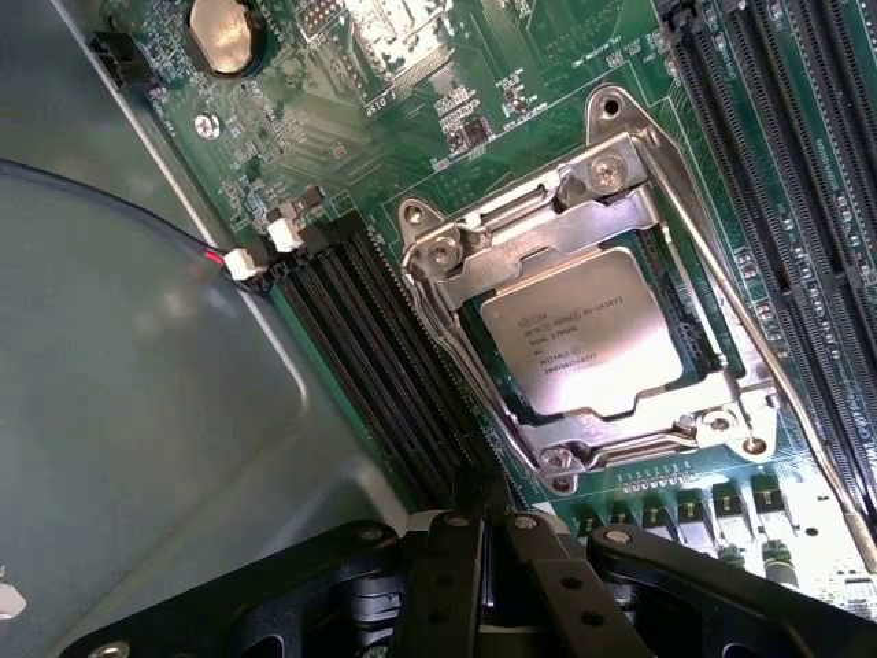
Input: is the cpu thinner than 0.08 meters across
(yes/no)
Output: Yes
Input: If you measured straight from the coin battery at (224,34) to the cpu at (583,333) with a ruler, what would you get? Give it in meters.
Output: 0.124
